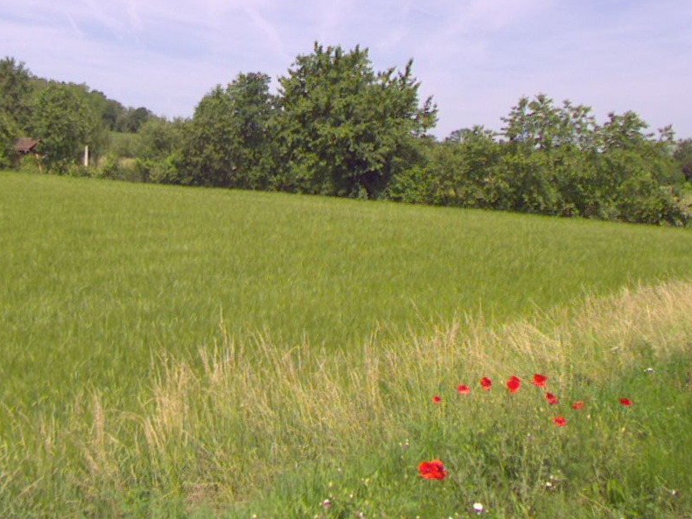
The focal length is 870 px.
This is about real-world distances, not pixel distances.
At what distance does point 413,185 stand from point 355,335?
132 ft

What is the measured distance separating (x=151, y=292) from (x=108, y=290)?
0.80 meters

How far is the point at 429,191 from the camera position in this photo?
51284 mm

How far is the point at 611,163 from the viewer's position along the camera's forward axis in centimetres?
4878

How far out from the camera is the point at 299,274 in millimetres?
17632

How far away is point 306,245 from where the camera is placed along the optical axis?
22.3m

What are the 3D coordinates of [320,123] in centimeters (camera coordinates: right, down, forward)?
(-148, -755, 5066)

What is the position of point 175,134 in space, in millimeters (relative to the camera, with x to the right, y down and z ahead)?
(-11185, -7945, 56275)

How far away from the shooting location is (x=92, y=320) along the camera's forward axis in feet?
38.9

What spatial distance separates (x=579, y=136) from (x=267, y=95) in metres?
17.7

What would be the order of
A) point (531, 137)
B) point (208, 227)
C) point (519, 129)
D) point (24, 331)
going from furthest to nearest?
point (519, 129)
point (531, 137)
point (208, 227)
point (24, 331)

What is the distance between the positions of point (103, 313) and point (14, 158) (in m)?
49.6

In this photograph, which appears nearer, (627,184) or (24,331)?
(24,331)

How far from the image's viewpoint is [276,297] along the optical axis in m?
15.1

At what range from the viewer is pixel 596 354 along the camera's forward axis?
12379 mm

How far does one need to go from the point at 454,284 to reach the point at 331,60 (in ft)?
119

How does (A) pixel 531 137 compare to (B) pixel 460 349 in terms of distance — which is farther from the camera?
(A) pixel 531 137

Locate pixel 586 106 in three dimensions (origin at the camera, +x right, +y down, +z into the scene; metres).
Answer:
(12.64, -8.01, 49.42)

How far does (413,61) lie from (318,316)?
4257cm

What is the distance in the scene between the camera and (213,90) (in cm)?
5430

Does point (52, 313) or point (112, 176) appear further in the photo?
point (112, 176)

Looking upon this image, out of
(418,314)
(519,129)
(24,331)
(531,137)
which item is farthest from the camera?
(519,129)

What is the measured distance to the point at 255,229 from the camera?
25.6 metres
